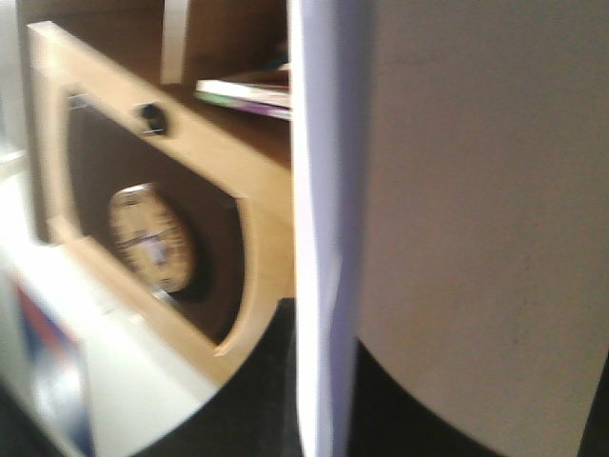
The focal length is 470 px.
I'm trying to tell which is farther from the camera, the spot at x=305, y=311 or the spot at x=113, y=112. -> spot at x=113, y=112
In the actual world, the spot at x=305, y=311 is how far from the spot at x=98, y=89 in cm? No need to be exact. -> 74
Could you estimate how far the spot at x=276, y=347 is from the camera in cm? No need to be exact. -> 9
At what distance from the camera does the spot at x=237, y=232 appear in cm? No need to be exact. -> 61
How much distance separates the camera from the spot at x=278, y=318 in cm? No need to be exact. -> 10
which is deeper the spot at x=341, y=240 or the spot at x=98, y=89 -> spot at x=98, y=89
